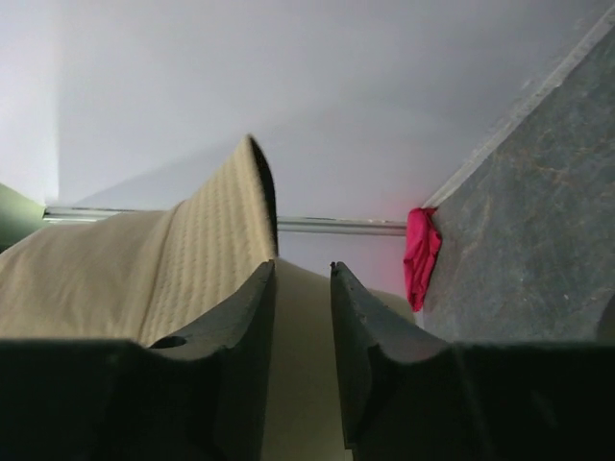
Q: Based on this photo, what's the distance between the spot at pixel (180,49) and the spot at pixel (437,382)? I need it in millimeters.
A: 439 millimeters
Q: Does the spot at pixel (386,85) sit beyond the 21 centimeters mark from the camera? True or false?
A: True
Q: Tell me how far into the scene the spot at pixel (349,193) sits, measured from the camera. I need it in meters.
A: 0.769 meters
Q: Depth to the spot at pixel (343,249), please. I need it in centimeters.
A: 95.4 centimeters
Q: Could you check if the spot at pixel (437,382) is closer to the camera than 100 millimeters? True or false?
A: True
